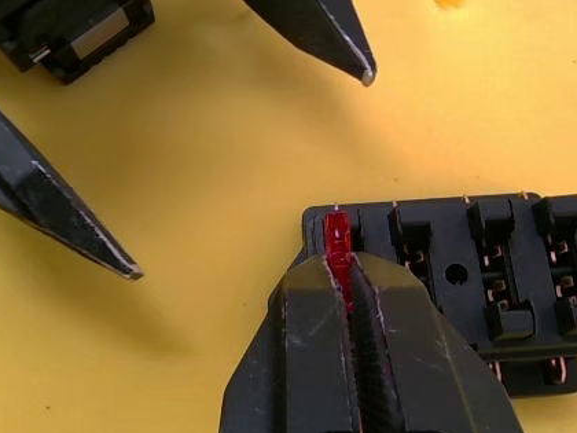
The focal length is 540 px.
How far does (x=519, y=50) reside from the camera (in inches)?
6.69

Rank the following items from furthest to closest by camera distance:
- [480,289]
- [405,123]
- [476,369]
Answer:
1. [405,123]
2. [480,289]
3. [476,369]

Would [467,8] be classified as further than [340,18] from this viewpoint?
Yes

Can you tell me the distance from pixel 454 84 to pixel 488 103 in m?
0.012

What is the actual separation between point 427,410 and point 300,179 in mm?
97

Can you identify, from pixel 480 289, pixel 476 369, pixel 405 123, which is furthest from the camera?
pixel 405 123

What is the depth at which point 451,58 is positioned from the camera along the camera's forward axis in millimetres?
168

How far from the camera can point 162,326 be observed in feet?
0.443

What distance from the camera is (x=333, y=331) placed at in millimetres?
71

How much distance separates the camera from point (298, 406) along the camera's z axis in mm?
61

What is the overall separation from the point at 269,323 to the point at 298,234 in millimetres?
72

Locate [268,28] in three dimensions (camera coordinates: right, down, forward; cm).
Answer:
(-0.6, -6.0, 17.0)

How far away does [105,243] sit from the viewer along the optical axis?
118 millimetres

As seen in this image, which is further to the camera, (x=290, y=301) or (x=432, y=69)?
(x=432, y=69)

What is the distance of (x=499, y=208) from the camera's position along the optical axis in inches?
4.78

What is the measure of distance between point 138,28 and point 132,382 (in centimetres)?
10.7

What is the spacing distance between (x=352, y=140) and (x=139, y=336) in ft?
0.261

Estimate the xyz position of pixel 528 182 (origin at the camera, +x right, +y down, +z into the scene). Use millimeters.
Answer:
(68, -10, 151)

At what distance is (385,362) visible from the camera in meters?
0.067

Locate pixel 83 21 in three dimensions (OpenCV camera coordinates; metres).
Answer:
(-0.059, -0.056, 0.155)

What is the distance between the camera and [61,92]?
163mm

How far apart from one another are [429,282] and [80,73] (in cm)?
11.9
